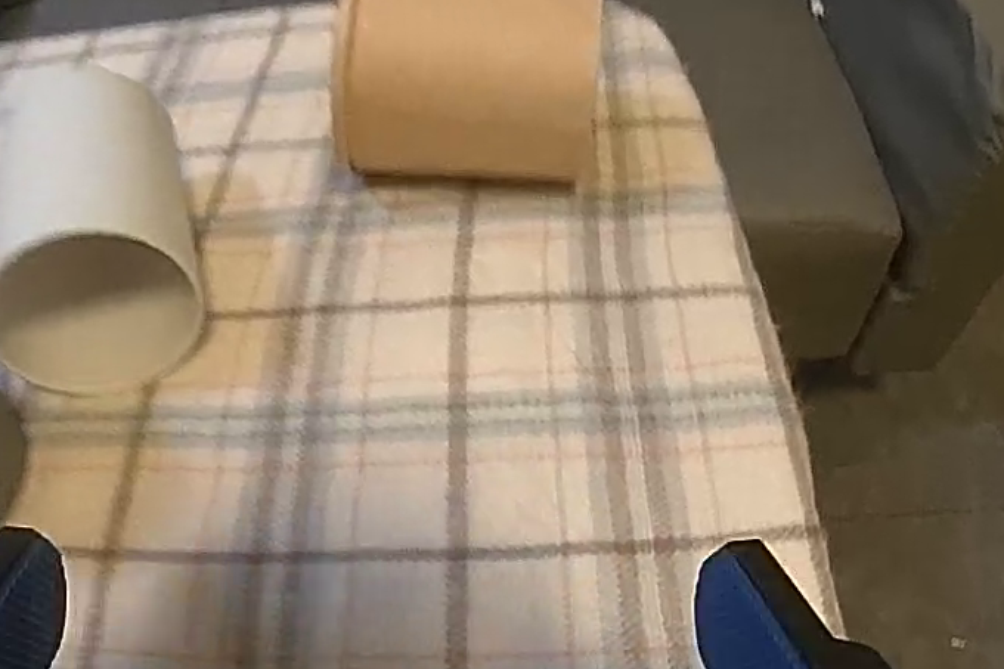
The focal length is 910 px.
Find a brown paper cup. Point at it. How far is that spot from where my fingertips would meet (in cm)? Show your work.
Where the fingertips would meet: pixel (391, 547), depth ≈ 12.9 cm
Brown paper cup: pixel (461, 65), depth ≈ 29.5 cm
Forward = object depth - fingertip depth = 29.5 - 12.9 = 16.6 cm
Right of the fingertips ≈ 2.5 cm
Down from the fingertips ≈ -11.3 cm
Straight-line distance = sqrt(forward^2 + right^2 + down^2) = sqrt(16.6^2 + 2.5^2 + (-11.3)^2) = 20.2 cm
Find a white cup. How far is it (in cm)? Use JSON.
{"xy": [92, 299], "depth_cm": 29.3}
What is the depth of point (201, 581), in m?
0.246
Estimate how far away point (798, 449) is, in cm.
25.3
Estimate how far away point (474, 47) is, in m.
0.294
